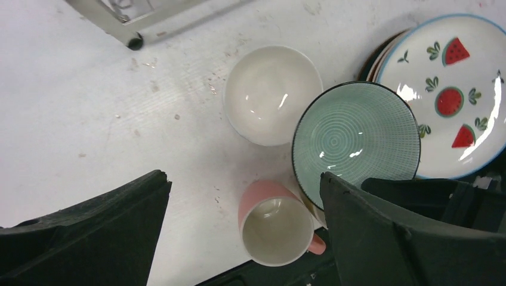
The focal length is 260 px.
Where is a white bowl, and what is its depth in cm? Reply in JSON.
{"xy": [272, 86], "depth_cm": 35.8}
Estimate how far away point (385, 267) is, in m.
0.074
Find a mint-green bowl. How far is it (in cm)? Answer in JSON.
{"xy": [357, 137], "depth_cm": 24.2}
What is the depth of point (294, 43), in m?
0.357
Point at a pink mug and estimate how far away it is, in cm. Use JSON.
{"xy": [276, 227], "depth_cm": 34.8}
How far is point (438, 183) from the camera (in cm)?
18.1
